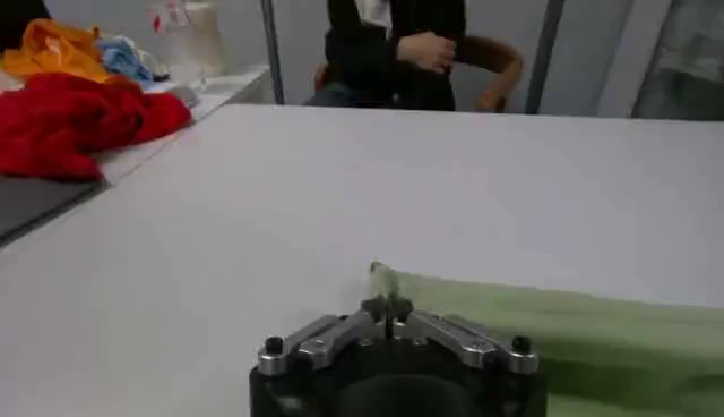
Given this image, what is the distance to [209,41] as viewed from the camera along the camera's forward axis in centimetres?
79.5

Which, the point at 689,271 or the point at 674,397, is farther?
the point at 689,271

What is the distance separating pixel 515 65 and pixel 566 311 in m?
0.99

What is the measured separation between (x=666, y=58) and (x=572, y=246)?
1389 millimetres

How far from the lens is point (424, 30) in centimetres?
96.6

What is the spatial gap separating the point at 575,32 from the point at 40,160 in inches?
74.08

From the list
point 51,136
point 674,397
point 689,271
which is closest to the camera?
point 674,397

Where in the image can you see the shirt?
[543,322]

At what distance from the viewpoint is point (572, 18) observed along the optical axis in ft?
5.15

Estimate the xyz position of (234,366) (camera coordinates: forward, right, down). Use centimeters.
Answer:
(23.4, -8.1, 9.7)

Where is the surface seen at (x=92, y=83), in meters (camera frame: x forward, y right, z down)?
(0.503, -0.369, -0.176)

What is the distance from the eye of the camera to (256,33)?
180.1 cm

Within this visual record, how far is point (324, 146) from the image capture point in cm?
50.7

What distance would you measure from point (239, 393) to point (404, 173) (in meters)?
0.30

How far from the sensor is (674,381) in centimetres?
21.4

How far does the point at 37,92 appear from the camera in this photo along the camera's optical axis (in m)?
0.47

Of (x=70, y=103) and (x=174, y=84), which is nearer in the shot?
(x=70, y=103)

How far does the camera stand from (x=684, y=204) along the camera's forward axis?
0.38 metres
